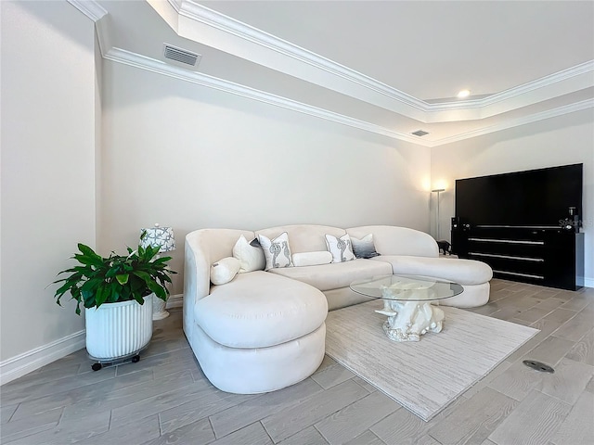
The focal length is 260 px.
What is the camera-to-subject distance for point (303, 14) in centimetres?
237

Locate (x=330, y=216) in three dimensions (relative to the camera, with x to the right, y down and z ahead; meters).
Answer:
(0.55, -0.10, 4.18)

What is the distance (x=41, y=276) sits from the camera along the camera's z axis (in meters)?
1.75

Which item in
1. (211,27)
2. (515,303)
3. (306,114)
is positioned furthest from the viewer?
(306,114)

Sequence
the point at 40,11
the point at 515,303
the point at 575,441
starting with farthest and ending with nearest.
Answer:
1. the point at 515,303
2. the point at 40,11
3. the point at 575,441

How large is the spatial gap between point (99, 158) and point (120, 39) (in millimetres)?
1100

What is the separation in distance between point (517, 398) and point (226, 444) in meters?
1.57

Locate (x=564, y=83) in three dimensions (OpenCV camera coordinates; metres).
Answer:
(3.55, -1.84, 3.41)

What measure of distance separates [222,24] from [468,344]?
3.57m

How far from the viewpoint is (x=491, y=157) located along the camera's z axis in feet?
15.3

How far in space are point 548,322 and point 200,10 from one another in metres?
4.40

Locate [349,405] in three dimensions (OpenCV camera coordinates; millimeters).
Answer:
(284, 993, 1395)

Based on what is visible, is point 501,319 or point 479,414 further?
point 501,319

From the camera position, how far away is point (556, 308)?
287cm

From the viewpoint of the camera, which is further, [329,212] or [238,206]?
[329,212]

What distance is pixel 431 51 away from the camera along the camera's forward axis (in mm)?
2902

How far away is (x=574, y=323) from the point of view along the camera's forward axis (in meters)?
2.46

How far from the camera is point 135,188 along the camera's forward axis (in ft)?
8.80

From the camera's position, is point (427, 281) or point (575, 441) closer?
point (575, 441)

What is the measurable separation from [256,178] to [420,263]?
236cm

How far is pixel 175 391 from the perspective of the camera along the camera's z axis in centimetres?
150

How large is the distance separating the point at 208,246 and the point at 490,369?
7.44ft

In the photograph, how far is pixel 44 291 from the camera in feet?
5.81
